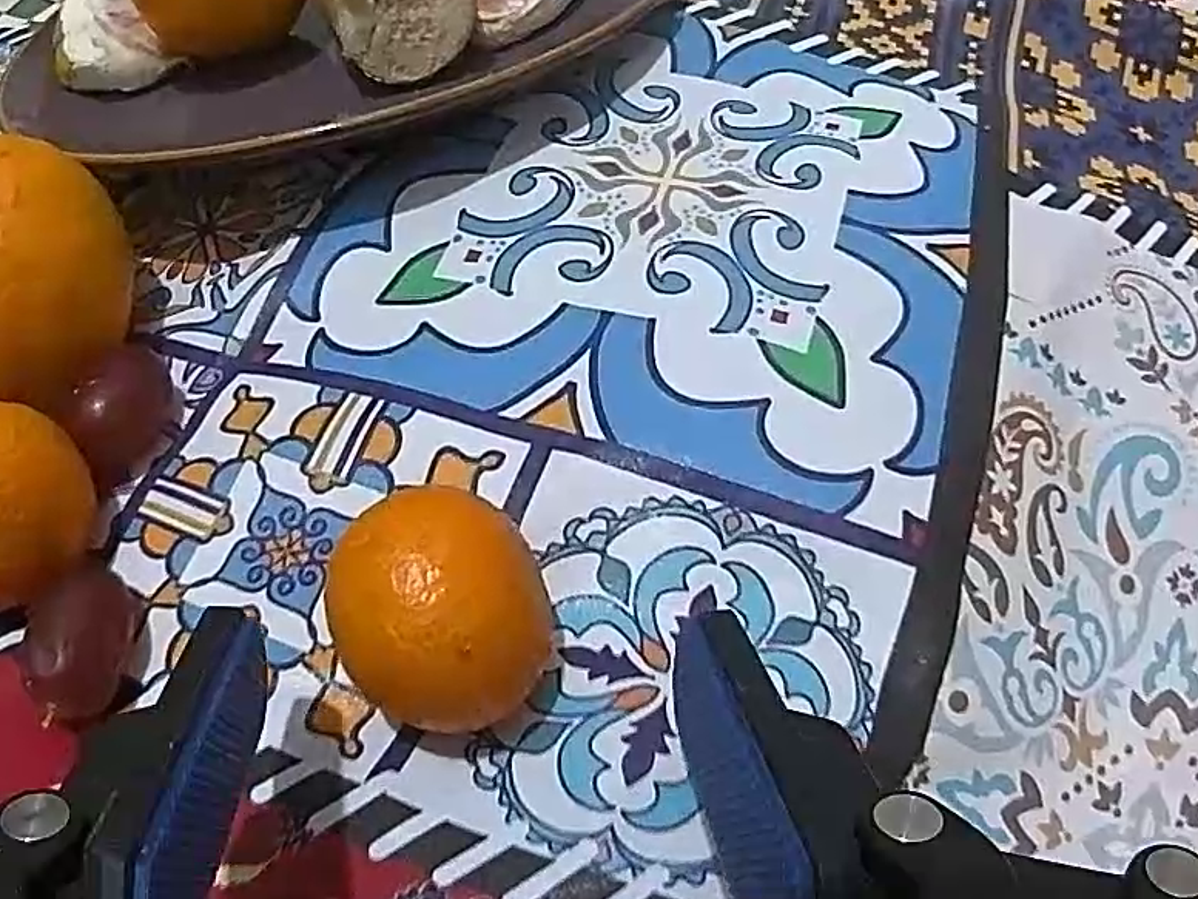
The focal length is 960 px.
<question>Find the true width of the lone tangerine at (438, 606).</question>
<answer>29 millimeters</answer>
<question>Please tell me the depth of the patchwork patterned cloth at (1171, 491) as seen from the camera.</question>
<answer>145 millimeters</answer>
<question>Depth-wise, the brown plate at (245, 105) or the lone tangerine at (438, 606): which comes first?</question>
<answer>the lone tangerine</answer>
